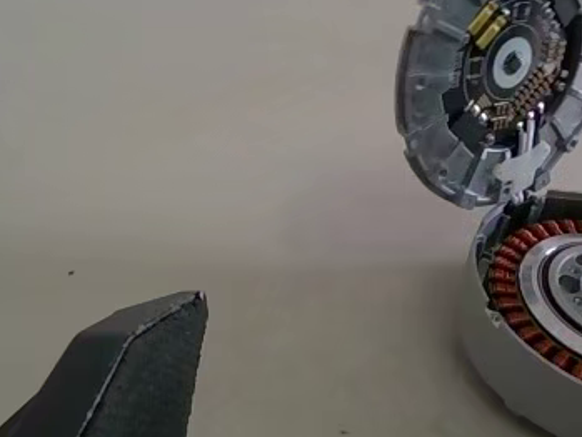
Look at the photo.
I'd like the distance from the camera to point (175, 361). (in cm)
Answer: 9.1 cm
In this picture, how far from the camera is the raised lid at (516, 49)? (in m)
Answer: 0.181 m
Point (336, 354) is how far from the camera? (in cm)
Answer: 20.7 cm
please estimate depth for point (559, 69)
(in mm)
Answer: 192 mm
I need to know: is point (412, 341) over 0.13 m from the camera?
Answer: yes
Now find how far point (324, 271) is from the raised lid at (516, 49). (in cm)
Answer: 10.0 cm
